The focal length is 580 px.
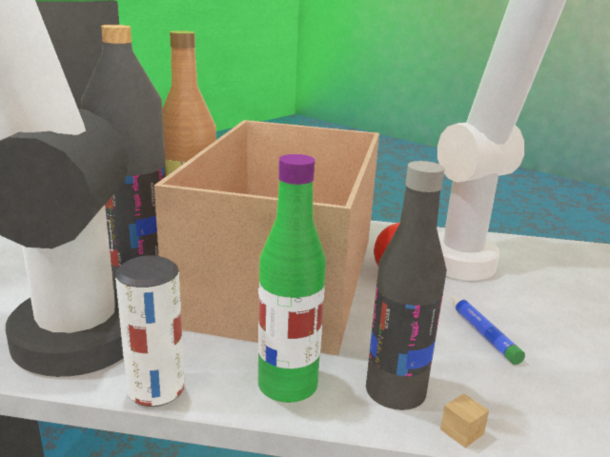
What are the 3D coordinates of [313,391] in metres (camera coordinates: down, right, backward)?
(0.158, 0.008, -0.559)

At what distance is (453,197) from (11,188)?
0.530 metres

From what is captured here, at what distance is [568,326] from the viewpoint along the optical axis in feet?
2.272

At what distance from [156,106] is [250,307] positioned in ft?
0.814

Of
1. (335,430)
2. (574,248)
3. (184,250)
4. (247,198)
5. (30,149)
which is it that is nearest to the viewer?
(30,149)

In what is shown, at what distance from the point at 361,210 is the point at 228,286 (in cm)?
18.4

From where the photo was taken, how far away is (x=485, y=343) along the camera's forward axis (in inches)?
25.67

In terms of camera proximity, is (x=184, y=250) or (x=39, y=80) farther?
(x=184, y=250)

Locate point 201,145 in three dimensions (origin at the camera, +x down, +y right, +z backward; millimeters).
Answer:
(-105, -130, -724)

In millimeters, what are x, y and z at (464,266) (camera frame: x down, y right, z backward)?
(50, 213, -771)

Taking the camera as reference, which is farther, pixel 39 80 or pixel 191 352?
pixel 191 352

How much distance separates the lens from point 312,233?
1.630 ft

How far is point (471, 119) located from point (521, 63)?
0.092m

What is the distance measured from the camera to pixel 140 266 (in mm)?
501

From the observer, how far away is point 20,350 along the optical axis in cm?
56.0

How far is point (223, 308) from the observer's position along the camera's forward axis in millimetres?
625

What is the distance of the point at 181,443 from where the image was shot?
148.9 centimetres

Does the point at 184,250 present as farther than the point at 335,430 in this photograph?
Yes

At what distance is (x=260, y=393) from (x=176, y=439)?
87 millimetres

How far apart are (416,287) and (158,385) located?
246mm

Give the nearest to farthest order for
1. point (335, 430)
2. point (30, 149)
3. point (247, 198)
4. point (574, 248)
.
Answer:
point (30, 149)
point (335, 430)
point (247, 198)
point (574, 248)

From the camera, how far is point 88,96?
627 millimetres

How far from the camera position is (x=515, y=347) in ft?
2.022
